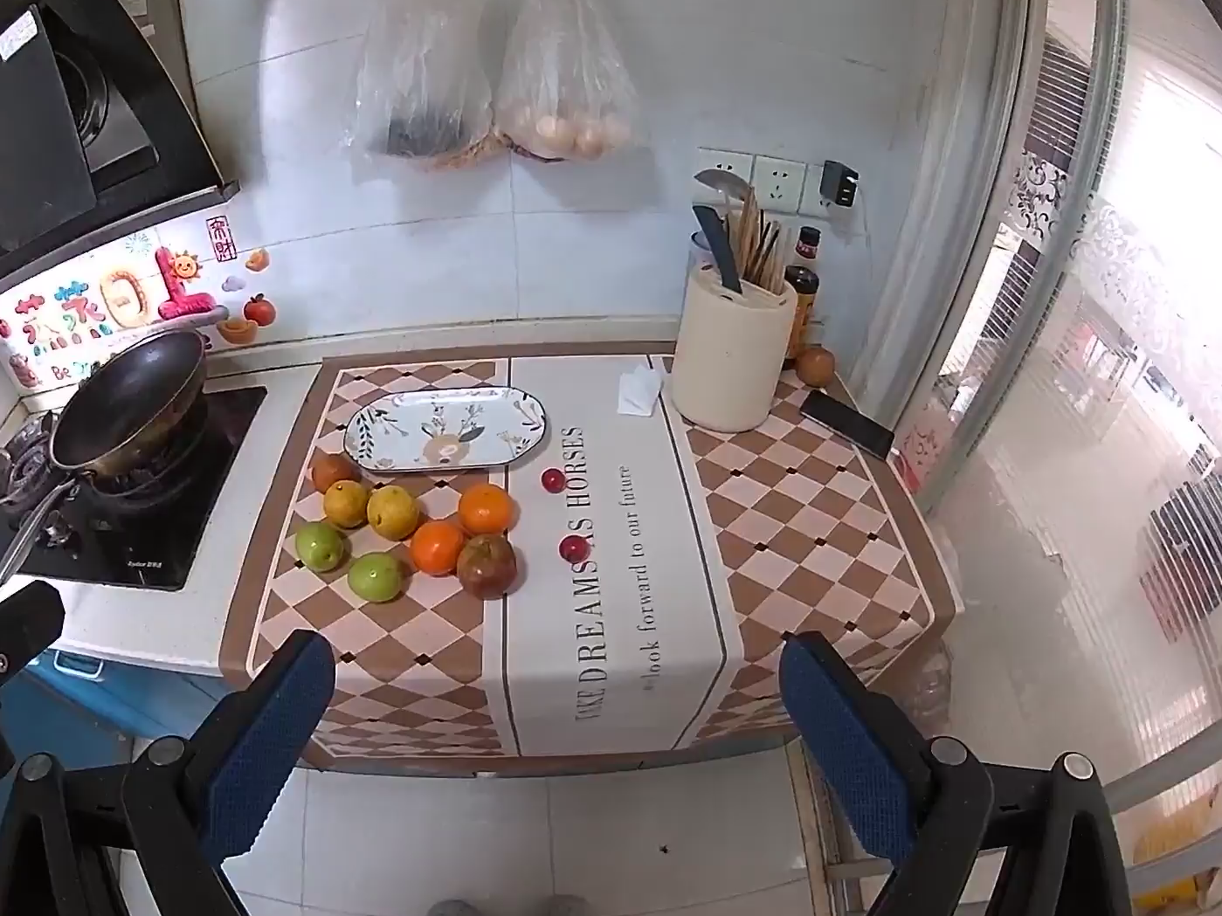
Nudge the dark red apple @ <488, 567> a little rightward in the picture: are the phone and the dark red apple then further apart or closer together?
a) closer together
b) further apart
a) closer together
From the camera's viewpoint, should the phone be moved right or left to close the sideways gap to the dark red apple?
a) left
b) right
a) left
Should a claim that the white patterned plate @ <439, 429> takes up less space than the dark red apple be corrected?
a) yes
b) no
a) yes
Suppose a gap were cut just big enough for the white patterned plate @ <439, 429> to drop through. Could the dark red apple be dropped through it?
a) yes
b) no
a) yes
